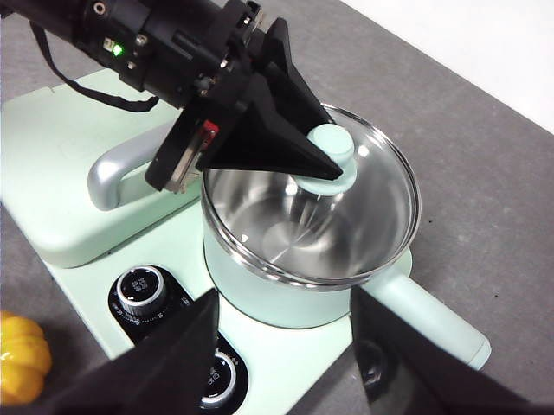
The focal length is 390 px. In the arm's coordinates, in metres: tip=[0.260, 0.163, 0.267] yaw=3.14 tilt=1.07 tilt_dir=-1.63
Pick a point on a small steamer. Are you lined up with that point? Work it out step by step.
Small steamer: at (260, 284)
Going straight down, the gripper lands: below the image
Offset right in the image ≈ -0.003 m
Offset up in the image ≈ 0.068 m
Image right, in the arm's axes = (cos(yaw), sin(yaw)) = (cos(3.14), sin(3.14)) = (-1.000, 0.002)
Image up, in the arm's axes = (-sin(yaw), cos(yaw)) = (-0.002, -1.000)
Move = offset right × image right + offset up × image up = -0.003 × (-1.000, 0.002) + 0.068 × (-0.002, -1.000) = (0.003, -0.068) m
Target = tip + move = (0.260, 0.163) + (0.003, -0.068) = (0.263, 0.095) m
Distance to move = √(0.003² + (-0.068)²) = 0.068 m
Lined up (within 0.02 m)? 0.068 ≥ 0.02, so no
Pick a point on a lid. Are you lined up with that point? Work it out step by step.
Lid: at (382, 181)
Going straight down, the gripper lands: below the image
Offset right in the image ≈ 0.087 m
Offset up in the image ≈ 0.154 m
Image right, in the arm's axes = (cos(yaw), sin(yaw)) = (cos(3.14), sin(3.14)) = (-1.000, 0.002)
Image up, in the arm's axes = (-sin(yaw), cos(yaw)) = (-0.002, -1.000)
Move = offset right × image right + offset up × image up = 0.087 × (-1.000, 0.002) + 0.154 × (-0.002, -1.000) = (-0.087, -0.154) m
Target = tip + move = (0.260, 0.163) + (-0.087, -0.154) = (0.173, 0.009) m
Distance to move = √((-0.087)² + (-0.154)²) = 0.177 m
Lined up (within 0.02 m)? 0.177 ≥ 0.02, so no
